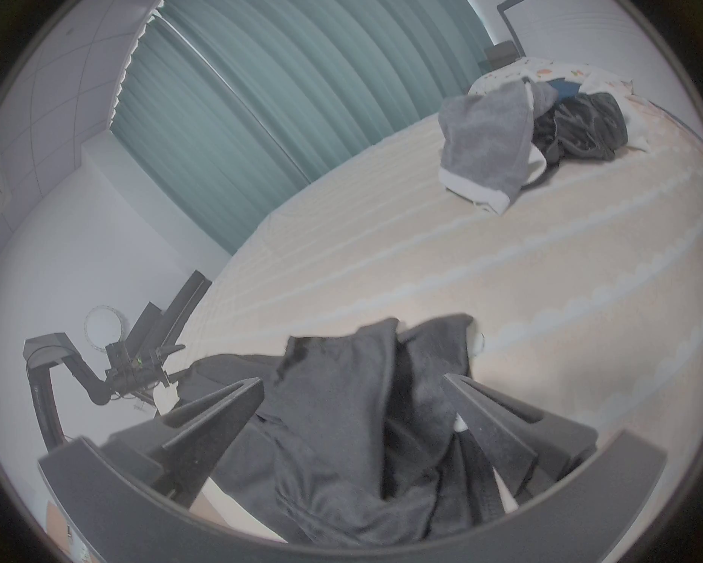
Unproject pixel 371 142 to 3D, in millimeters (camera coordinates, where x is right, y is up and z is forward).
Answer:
(147, 1012, 1240)

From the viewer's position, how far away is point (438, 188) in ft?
0.981

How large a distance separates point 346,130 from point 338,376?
1.556 meters

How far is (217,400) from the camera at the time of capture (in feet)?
0.199

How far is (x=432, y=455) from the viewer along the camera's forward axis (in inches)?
3.71

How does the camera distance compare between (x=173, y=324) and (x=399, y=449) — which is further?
(x=173, y=324)

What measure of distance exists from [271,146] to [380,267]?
163.6cm

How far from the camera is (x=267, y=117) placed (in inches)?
44.56

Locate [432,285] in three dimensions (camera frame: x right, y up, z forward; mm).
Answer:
(84, -4, 192)

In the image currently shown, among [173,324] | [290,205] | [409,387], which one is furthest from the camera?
[173,324]

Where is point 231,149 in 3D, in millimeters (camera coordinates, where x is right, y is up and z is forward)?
(-1029, 1138, 1311)

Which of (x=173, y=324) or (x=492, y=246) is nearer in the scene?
(x=492, y=246)

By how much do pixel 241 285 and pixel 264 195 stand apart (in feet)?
4.615

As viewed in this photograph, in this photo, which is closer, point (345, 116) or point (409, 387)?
point (409, 387)

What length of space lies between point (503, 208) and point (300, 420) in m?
0.321

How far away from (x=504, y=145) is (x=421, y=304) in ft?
0.718

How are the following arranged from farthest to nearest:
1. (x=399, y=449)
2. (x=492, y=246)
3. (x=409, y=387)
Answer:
(x=492, y=246) > (x=409, y=387) > (x=399, y=449)

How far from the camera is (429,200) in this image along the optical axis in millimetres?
293

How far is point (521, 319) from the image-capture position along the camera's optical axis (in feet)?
0.396

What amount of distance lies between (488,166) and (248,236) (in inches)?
92.45

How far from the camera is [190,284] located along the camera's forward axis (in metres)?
1.827

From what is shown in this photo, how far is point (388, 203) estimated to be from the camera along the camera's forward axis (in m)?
0.361

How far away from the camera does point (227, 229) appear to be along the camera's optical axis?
200.2 centimetres
